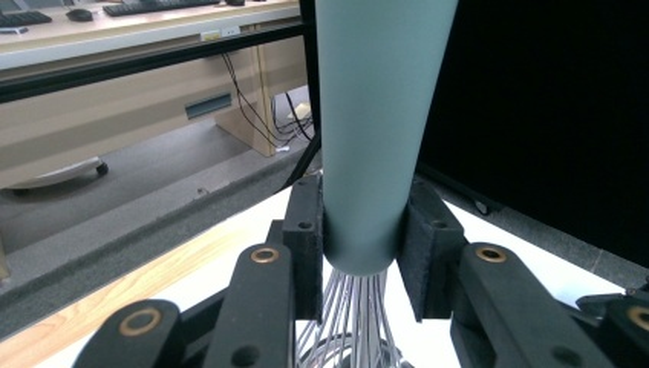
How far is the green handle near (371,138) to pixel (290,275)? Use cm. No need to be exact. 3 centimetres.
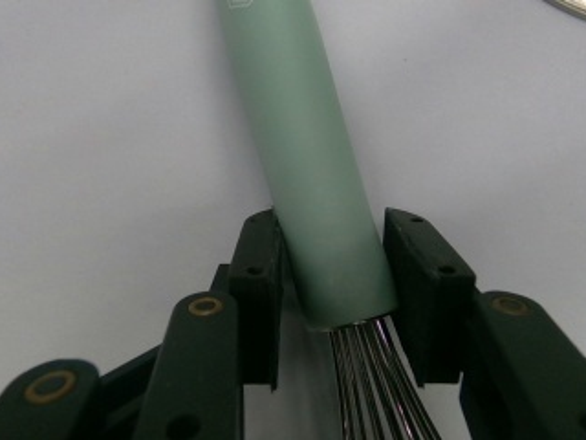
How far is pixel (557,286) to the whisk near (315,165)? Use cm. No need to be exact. 8 centimetres.
